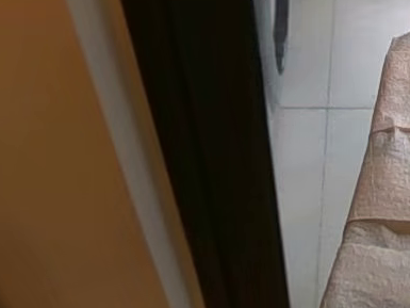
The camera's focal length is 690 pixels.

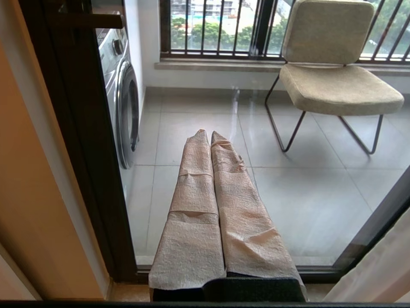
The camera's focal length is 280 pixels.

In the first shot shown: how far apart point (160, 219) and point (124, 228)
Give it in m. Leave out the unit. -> 0.061
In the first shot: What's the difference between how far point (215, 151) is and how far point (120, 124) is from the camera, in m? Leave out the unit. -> 0.110
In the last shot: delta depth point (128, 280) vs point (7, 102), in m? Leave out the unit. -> 0.589
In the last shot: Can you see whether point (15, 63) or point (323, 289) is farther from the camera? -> point (323, 289)
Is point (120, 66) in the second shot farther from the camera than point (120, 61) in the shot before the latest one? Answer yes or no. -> Yes.
